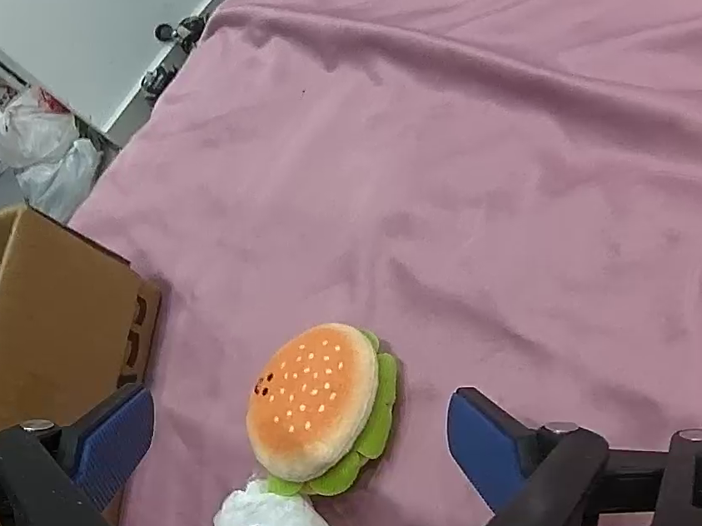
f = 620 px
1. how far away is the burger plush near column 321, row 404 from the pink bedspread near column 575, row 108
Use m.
Around 0.136 m.
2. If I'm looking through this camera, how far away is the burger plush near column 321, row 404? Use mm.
Close to 185 mm.
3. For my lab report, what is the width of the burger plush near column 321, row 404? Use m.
0.046 m wide.
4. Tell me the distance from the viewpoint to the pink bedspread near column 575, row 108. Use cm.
Close to 20.4 cm.
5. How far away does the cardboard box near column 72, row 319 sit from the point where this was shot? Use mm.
The depth is 252 mm.
